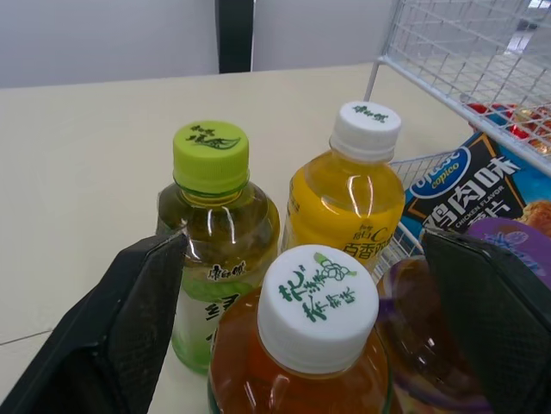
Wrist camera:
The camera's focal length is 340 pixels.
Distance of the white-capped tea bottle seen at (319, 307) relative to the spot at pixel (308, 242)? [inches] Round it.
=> I get 4 in.
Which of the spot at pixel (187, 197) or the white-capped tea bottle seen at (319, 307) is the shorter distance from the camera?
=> That's the white-capped tea bottle seen at (319, 307).
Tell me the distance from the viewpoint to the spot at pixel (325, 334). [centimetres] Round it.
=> Approximately 7 cm.
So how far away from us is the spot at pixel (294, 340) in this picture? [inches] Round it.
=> I'd say 3 in.
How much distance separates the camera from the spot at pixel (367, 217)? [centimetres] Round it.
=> Looks like 16 cm.
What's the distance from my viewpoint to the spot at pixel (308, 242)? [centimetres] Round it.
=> About 17 cm.
